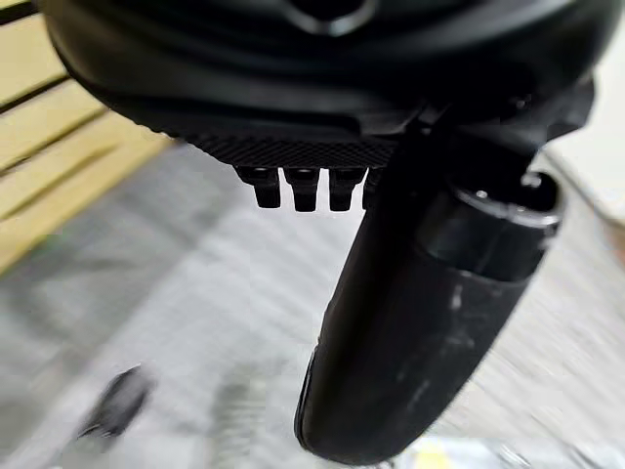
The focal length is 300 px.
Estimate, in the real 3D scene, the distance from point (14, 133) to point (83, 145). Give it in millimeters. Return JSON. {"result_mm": 137}
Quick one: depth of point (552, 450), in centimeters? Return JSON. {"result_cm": 109.8}
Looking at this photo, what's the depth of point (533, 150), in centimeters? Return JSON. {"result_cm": 5.1}
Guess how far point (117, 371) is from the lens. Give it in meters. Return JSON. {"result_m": 0.559}
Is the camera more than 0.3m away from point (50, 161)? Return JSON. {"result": true}
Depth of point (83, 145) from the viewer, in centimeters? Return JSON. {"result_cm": 46.3}
